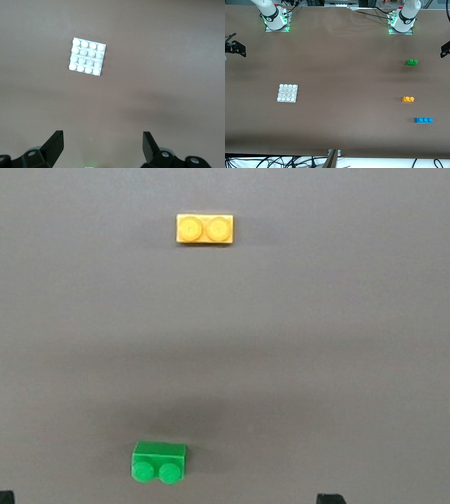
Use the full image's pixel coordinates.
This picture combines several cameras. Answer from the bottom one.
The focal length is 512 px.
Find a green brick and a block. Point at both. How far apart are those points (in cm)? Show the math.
Green brick: pixel (159, 459), depth ≈ 61.0 cm
Block: pixel (206, 229), depth ≈ 56.1 cm
Difference in the image plane ≈ 27.4 cm
Depth difference = 61.0 - 56.1 = 4.9 cm
Distance = √(difference in the image plane² + depth difference²) = √(27.4² + 4.9²) = 27.8 cm
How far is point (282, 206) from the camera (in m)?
0.596
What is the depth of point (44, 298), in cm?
62.0
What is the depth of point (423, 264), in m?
0.603
